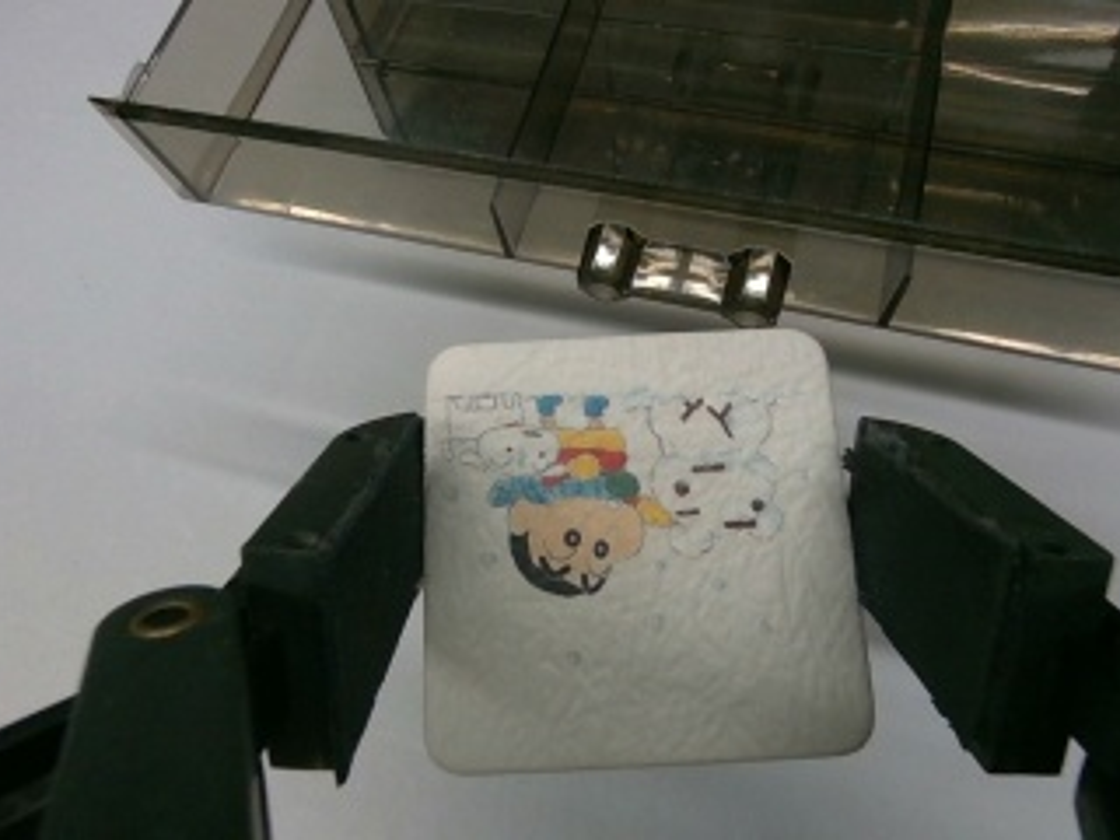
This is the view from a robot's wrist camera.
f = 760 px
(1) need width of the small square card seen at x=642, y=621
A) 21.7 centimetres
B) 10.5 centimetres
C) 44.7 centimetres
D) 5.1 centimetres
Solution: D
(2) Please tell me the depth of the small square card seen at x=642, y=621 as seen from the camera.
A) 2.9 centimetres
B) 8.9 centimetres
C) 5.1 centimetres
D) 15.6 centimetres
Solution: B
